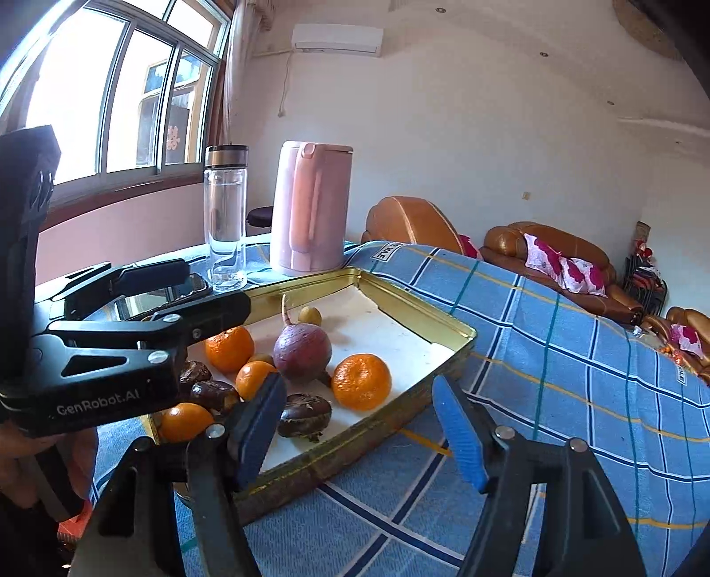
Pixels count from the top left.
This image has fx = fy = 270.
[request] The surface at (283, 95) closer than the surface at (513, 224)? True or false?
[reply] True.
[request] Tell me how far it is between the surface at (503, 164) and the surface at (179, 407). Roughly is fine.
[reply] Approx. 2973 millimetres.
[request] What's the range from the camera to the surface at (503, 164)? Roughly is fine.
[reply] Approx. 2178 millimetres.
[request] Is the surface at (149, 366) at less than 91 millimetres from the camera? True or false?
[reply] True.
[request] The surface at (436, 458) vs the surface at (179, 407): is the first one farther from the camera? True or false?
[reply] True.
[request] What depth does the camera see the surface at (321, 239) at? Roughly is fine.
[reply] Approx. 434 millimetres.
